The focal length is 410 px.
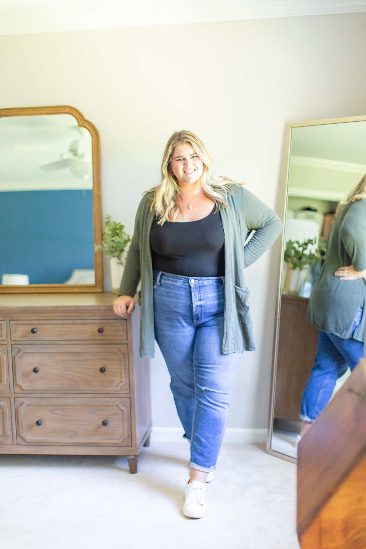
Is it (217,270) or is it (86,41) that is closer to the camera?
(217,270)

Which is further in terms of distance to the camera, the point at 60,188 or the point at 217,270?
the point at 60,188

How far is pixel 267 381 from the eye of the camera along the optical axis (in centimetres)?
239

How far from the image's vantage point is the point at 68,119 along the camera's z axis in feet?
7.67

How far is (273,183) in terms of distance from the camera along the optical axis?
7.43 ft

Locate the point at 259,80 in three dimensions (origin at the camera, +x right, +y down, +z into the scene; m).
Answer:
(0.42, -1.07, 2.24)

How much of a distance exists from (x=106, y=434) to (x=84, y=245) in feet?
3.46

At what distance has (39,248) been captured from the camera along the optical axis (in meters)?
2.42

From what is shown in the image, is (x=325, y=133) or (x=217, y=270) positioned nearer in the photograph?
(x=217, y=270)

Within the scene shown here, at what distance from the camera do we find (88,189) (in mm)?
2361

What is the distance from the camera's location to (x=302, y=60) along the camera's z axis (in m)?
2.20

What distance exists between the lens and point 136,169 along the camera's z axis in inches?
92.6

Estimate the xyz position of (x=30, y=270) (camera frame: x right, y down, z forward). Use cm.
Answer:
(-91, -3, 243)

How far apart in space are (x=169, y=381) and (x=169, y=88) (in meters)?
1.70

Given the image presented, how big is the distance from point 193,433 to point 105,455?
755 mm

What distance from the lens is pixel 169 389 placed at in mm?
2430

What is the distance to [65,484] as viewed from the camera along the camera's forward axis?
1977 millimetres

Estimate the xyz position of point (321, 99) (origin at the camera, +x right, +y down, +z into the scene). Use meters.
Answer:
(0.76, -0.96, 2.22)

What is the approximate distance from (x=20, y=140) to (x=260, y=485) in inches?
89.7

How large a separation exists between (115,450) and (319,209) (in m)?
1.60

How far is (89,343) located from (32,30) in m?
1.82
